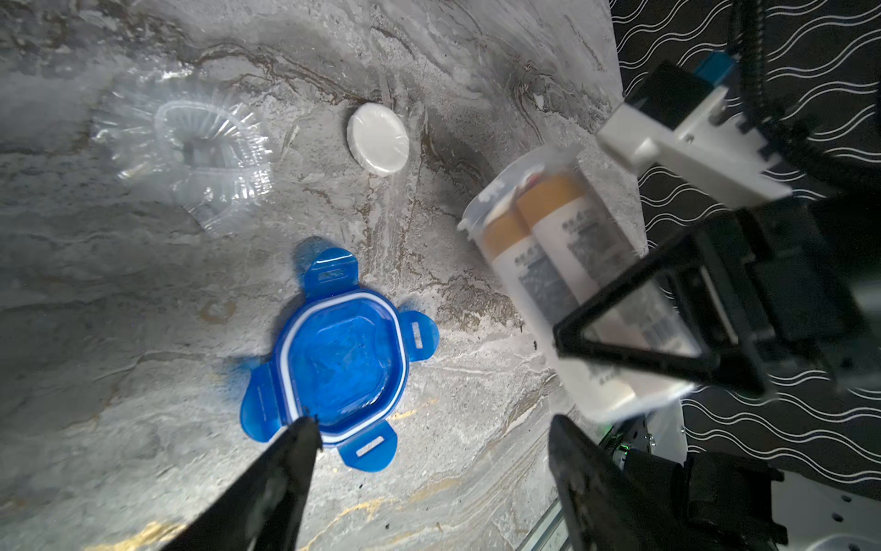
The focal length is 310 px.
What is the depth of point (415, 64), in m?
0.247
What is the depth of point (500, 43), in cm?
32.5
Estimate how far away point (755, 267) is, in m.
0.121
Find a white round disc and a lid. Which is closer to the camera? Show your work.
White round disc: pixel (377, 132), depth ≈ 20.5 cm
Lid: pixel (335, 373), depth ≈ 18.4 cm
Depths: 18.4 < 20.5
Answer: lid
